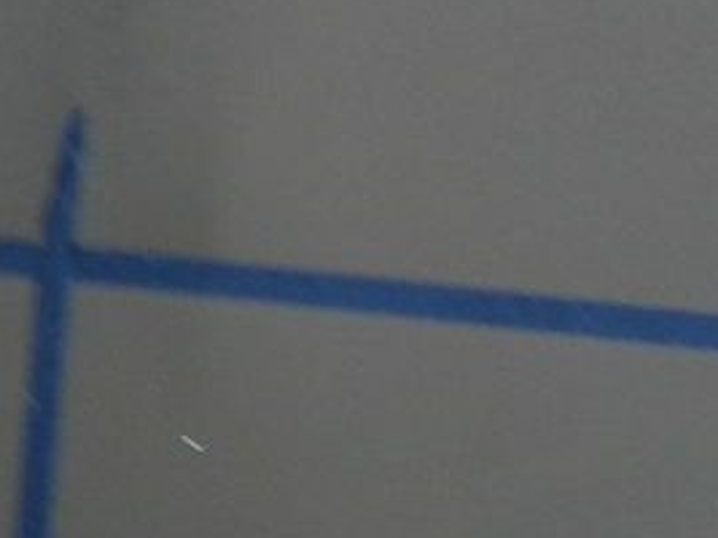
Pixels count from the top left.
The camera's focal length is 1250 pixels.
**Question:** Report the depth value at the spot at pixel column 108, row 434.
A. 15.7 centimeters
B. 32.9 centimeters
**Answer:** B

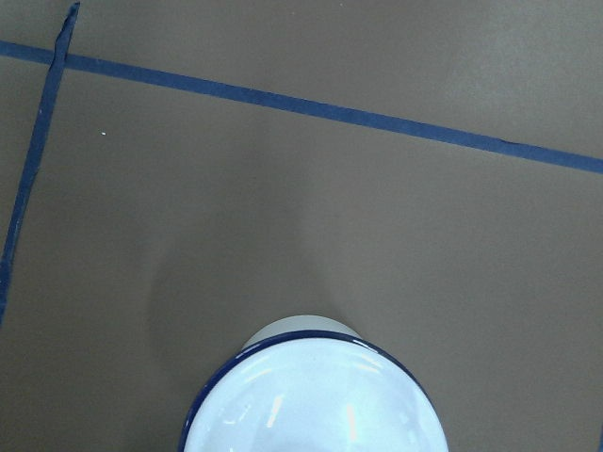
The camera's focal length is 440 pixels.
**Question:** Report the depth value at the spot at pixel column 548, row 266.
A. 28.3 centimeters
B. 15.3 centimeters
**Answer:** A

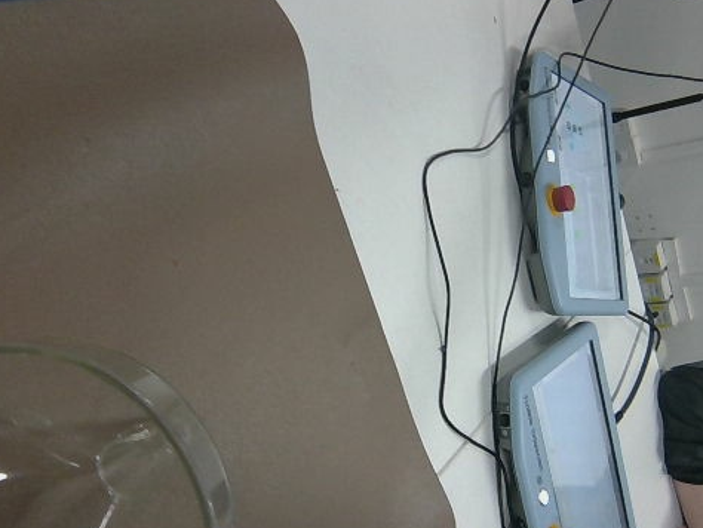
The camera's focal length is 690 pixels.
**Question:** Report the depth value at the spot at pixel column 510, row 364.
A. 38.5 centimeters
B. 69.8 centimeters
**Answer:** B

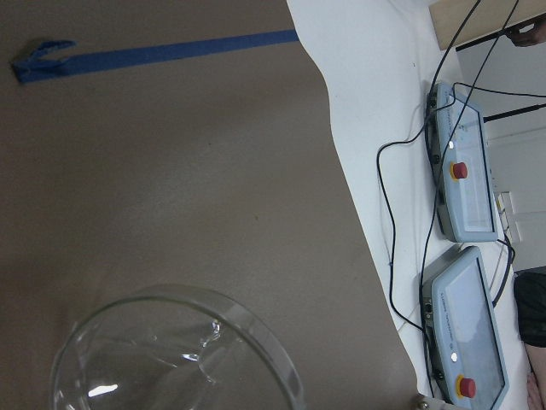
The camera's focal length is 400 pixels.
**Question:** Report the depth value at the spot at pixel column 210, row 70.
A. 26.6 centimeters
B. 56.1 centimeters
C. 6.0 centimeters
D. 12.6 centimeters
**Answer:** A

